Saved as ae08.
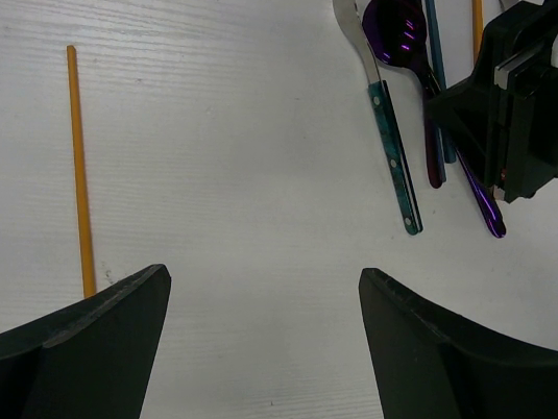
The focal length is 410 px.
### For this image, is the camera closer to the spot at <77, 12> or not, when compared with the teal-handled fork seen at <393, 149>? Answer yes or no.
Yes.

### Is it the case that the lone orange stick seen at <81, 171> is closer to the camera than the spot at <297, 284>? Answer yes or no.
Yes.

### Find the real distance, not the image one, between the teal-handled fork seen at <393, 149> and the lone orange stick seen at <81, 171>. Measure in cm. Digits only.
21.0

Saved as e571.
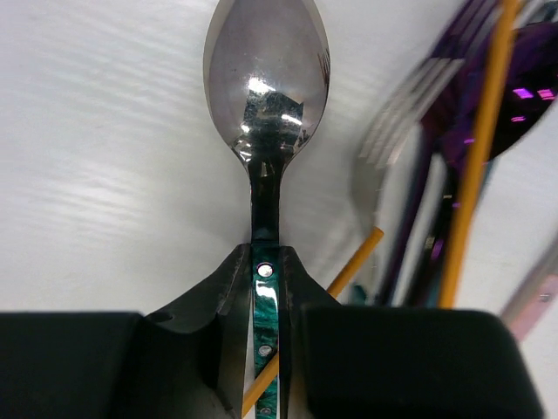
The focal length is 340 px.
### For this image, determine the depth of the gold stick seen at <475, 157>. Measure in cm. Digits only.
12.0

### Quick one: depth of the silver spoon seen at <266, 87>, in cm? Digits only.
11.0

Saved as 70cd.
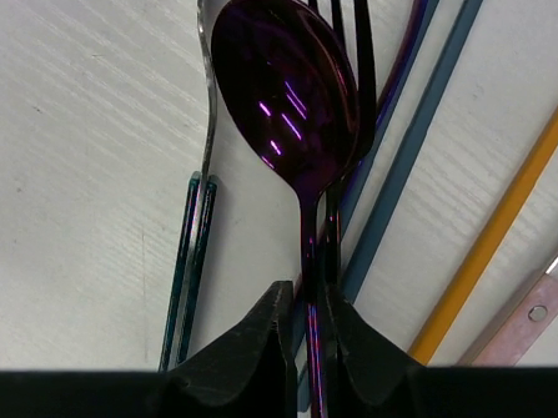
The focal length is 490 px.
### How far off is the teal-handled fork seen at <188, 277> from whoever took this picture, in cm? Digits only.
15.8

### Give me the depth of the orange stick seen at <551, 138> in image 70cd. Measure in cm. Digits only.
14.4

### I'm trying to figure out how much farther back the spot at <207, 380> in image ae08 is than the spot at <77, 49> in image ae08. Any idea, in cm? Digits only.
4.0

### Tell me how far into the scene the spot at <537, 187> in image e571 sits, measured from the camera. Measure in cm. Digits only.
15.0

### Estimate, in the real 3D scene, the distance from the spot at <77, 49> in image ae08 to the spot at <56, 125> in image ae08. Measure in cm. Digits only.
4.7

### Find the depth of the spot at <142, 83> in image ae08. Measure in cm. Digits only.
25.6

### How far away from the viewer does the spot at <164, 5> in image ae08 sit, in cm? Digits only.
25.5

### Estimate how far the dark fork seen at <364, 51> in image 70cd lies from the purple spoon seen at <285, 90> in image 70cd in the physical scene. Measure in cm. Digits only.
2.7

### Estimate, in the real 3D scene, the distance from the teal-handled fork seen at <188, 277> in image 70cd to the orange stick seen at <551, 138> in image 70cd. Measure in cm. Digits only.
11.9

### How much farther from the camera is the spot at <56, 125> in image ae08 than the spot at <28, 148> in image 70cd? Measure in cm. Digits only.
9.6

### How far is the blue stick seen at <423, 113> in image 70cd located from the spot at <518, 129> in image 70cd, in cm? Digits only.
3.0

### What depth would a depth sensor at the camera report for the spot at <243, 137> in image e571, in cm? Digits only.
11.6

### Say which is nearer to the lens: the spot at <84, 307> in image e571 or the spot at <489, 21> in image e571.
spot at <489, 21> in image e571

